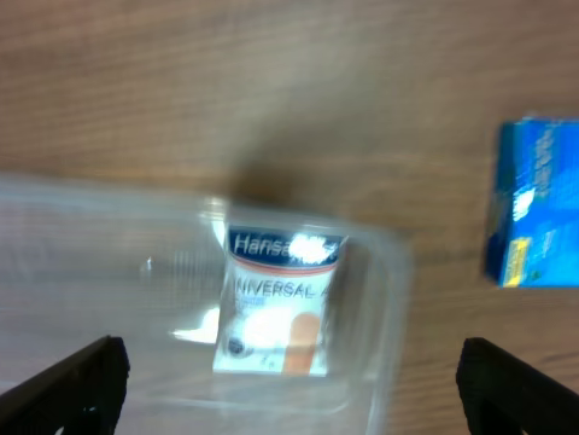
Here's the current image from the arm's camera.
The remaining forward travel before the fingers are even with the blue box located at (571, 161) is 17cm.
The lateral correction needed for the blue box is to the right.
